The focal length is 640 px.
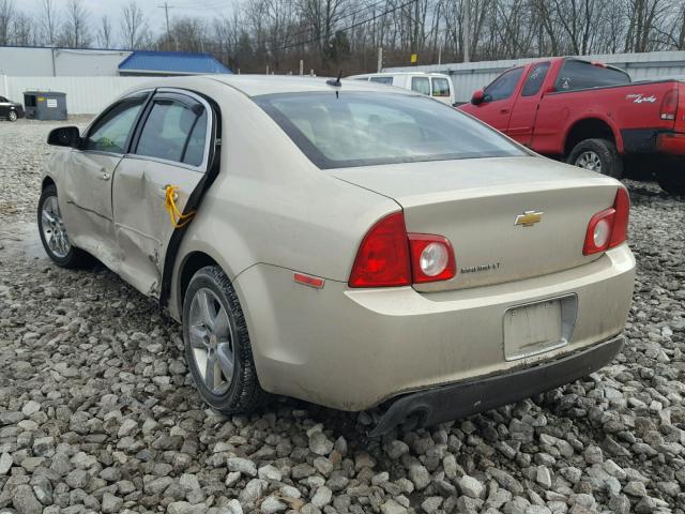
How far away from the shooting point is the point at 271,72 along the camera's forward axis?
5969cm

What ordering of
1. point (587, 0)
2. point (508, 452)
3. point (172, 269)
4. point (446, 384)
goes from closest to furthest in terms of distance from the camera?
point (446, 384) < point (508, 452) < point (172, 269) < point (587, 0)

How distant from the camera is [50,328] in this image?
3857 millimetres

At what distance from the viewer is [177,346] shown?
11.8ft

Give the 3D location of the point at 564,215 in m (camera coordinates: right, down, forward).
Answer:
(0.86, -0.16, 2.46)

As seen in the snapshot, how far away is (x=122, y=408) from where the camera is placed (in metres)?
2.94

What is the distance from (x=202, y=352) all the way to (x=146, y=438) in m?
0.46

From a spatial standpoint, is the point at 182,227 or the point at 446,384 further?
the point at 182,227

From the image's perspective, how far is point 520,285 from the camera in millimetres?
2352

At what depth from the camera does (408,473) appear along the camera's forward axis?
97.7 inches

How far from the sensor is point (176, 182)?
3047 mm

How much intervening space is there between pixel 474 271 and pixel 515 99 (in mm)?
7341

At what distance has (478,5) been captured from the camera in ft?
158

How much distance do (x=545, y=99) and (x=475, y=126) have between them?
18.7 ft

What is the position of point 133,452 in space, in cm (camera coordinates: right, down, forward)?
(-85, 80, 260)

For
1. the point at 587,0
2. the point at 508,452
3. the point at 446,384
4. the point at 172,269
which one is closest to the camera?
the point at 446,384

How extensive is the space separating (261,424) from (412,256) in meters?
1.13

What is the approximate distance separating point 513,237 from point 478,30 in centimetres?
5082

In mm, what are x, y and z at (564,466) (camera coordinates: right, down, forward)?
(894, 842, 2557)

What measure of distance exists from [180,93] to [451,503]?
2450 mm

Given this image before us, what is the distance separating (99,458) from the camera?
99.9 inches

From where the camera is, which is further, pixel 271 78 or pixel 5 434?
pixel 271 78
